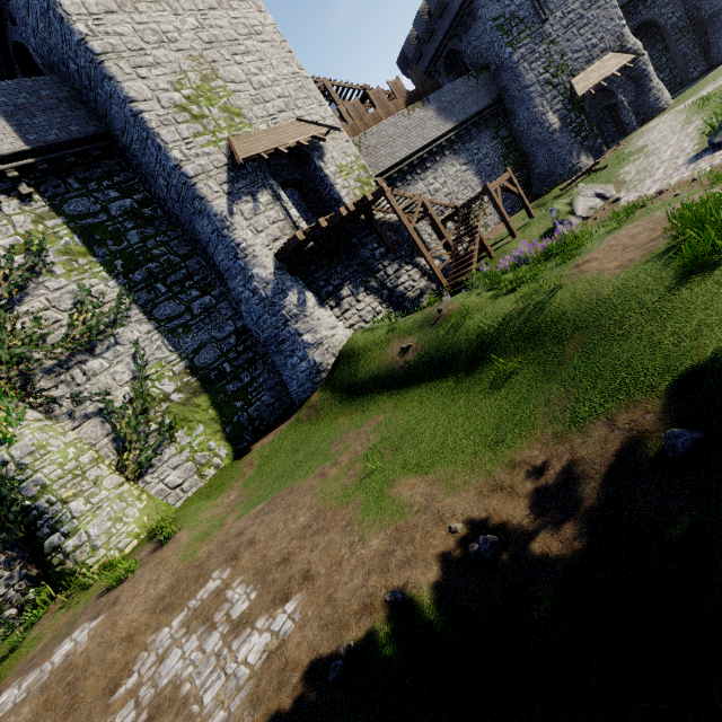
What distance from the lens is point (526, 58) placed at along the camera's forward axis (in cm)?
2555

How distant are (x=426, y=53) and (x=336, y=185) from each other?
22.4 m

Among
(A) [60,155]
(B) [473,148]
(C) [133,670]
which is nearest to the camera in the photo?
(C) [133,670]

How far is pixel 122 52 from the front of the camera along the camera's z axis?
13484mm

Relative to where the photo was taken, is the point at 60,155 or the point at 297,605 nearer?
the point at 297,605

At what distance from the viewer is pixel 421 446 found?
798 cm

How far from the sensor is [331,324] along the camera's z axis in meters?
15.6

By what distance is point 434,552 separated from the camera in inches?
196

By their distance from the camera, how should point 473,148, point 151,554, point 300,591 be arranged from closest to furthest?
1. point 300,591
2. point 151,554
3. point 473,148

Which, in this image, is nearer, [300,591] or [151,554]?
[300,591]

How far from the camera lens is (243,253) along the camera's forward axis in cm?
1457

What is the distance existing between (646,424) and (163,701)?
7917mm

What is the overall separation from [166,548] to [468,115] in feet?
101

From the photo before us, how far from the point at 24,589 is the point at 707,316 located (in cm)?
1779

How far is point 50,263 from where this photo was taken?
13242mm

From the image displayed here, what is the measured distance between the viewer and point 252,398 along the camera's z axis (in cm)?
1656

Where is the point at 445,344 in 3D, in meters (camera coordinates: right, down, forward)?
(2.38, -0.46, 10.20)

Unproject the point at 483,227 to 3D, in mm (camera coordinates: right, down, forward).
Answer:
(9017, -9848, 26594)

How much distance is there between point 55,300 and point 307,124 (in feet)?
43.7

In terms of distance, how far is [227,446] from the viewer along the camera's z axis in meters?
15.5

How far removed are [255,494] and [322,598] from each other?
6.82 m

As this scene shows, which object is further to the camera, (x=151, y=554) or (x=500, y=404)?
(x=151, y=554)

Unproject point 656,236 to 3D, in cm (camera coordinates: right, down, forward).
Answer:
(594, -251, 727)
